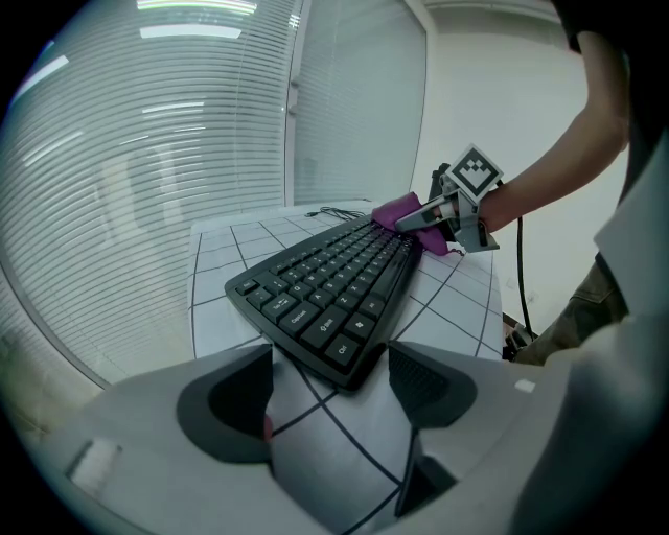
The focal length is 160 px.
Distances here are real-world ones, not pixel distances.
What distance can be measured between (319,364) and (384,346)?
0.053m

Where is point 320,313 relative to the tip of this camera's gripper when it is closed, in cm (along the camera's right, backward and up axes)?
(-1.9, -1.2, 1.7)

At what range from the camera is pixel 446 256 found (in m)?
0.288

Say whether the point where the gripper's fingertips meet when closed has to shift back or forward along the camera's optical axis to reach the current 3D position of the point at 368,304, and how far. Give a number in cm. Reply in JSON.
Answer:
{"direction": "forward", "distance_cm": 2.2}

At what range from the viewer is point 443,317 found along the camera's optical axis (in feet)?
0.496

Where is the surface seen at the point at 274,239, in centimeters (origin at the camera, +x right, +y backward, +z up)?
(-11.0, -27.8, 5.2)

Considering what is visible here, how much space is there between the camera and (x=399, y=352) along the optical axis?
0.071 m

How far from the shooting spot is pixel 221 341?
10.7 cm

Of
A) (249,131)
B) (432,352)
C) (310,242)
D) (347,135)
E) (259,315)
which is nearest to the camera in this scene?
(432,352)

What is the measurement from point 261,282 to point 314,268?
0.055 metres

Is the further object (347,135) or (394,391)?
(347,135)

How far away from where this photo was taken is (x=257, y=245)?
0.254 m

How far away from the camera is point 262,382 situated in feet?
0.218

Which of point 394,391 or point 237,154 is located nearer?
point 394,391

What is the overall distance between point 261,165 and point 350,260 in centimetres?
46.8

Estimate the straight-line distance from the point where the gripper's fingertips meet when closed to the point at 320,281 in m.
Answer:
0.059

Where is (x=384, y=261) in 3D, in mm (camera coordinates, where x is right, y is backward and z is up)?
(63, -193, 8)

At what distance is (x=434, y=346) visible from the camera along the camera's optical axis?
12.2 centimetres

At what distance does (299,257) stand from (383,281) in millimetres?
98

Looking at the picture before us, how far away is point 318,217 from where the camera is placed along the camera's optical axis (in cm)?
42.0

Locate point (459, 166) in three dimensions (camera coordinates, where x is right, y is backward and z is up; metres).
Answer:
(0.177, -0.166, 0.145)

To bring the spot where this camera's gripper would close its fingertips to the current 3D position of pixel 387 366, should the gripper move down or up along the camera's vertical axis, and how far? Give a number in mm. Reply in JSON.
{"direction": "down", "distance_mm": 22}

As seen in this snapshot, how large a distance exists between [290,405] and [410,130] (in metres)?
1.315

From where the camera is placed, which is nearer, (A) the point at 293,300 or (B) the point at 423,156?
(A) the point at 293,300

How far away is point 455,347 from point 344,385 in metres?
0.115

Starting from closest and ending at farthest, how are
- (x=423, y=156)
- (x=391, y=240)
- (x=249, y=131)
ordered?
(x=391, y=240), (x=249, y=131), (x=423, y=156)

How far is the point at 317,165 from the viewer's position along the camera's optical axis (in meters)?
0.561
